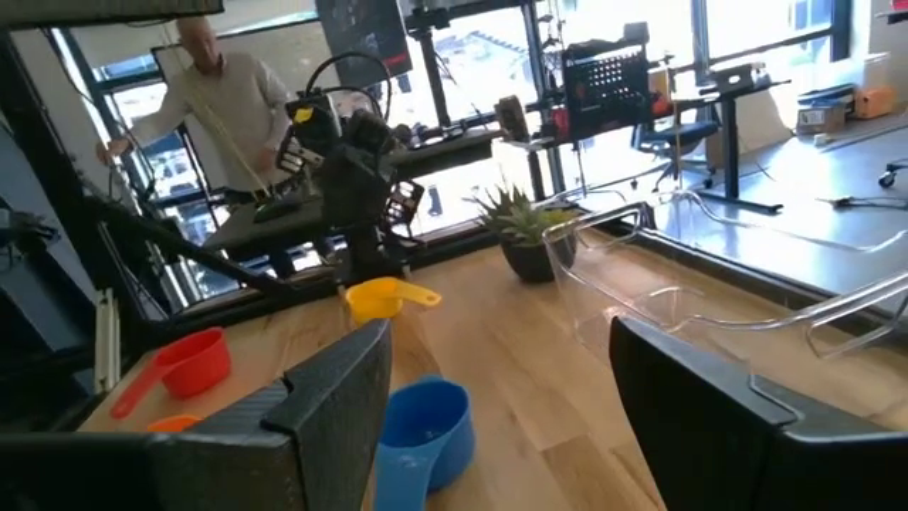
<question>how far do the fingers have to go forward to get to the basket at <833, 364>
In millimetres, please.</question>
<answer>199 millimetres</answer>
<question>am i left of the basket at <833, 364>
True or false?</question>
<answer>True</answer>
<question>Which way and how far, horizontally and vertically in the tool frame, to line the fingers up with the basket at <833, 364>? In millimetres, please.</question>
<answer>Right by 269 millimetres, down by 141 millimetres</answer>
